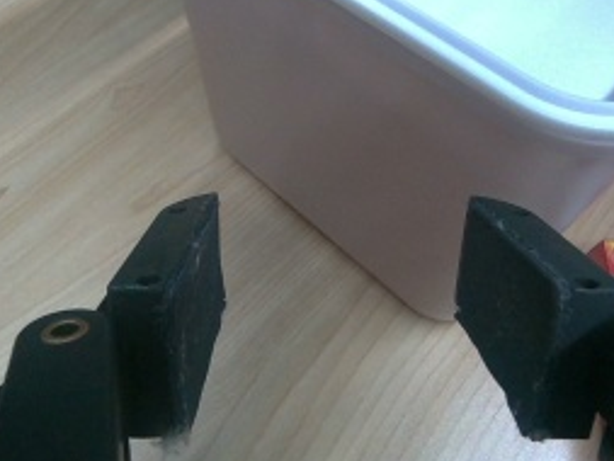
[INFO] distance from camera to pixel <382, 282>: 0.215 meters
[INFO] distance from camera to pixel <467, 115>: 0.112 meters
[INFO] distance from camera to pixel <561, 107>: 0.099 meters
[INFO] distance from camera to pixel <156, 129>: 0.257 meters
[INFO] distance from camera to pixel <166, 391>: 0.076 meters
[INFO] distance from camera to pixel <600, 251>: 0.208 meters
